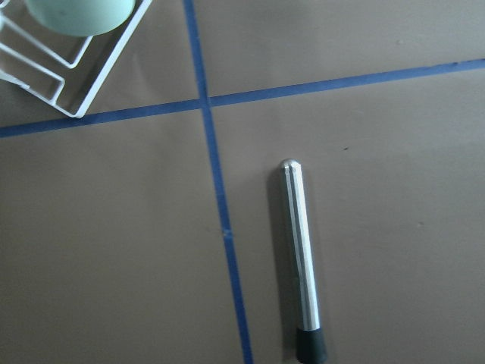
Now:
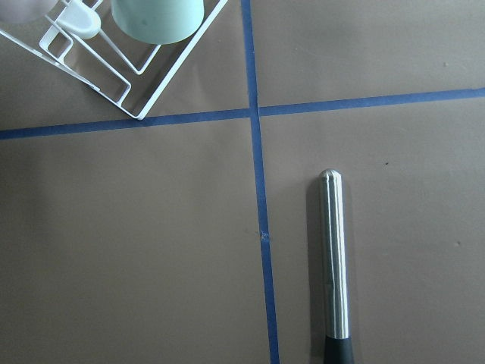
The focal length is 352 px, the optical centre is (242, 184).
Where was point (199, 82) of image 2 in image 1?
[142, 73]
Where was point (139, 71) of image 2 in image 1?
[71, 65]
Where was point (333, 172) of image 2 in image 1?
[292, 162]
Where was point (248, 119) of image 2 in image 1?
[199, 110]
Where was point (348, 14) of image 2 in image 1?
out of view
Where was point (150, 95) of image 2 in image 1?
[88, 90]
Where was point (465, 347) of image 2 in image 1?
[432, 324]
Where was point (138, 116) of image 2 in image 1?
[76, 114]
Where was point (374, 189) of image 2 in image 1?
[335, 176]
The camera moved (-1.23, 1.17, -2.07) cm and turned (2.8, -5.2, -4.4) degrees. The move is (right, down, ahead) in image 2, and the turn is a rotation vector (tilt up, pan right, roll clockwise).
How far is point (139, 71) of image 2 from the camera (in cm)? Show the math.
In image 1: (71, 65)
Lens distortion: small
Corrected for the turn = (71, 65) rotated by (-2.8, 5.2, 4.4) degrees = (120, 77)
Shift in x = 120 - 139 = -19 px
Pixels from centre = 120 - 242 = -122 px
Depth = (focal length * move right - pixels from centre * move ahead) / shift = (352 * (-1.23) - (-122) * (-2.07)) / (-19) = (-432.96 - 252.54) / (-19) = -685.5 / (-19) = 36.1 cm
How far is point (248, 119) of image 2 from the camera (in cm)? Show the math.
In image 1: (199, 110)
Lens distortion: small
Corrected for the turn = (199, 110) rotated by (-2.8, 5.2, 4.4) degrees = (236, 126)
Shift in x = 236 - 248 = -12 px
Pixels from centre = 236 - 242 = -6 px
Depth = (focal length * move right - pixels from centre * move ahead) / shift = (352 * (-1.23) - (-6) * (-2.07)) / (-12) = (-432.96 - 12.42) / (-12) = -445.38 / (-12) = 37.1 cm
